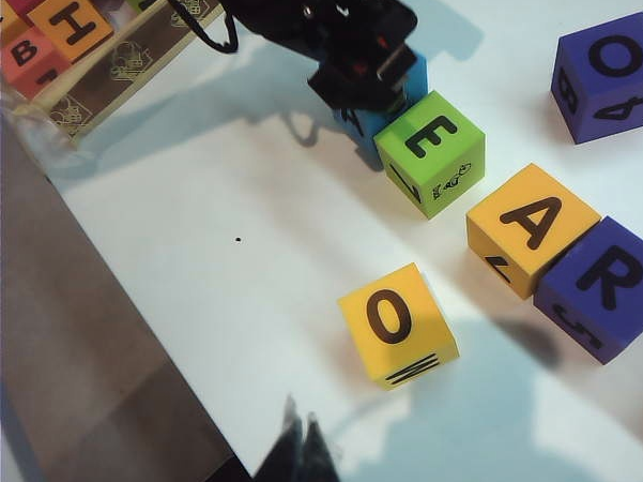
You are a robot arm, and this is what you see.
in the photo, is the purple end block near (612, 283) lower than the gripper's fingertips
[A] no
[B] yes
A
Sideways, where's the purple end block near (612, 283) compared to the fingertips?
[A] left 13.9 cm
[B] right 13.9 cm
B
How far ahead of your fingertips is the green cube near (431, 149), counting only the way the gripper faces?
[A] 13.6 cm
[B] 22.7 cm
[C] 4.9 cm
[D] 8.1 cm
B
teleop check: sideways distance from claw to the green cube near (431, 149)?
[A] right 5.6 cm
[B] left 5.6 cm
A
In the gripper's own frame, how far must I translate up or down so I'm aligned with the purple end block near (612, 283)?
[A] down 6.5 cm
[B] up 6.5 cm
A
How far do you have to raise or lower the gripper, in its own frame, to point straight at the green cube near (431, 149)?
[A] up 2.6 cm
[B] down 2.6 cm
B
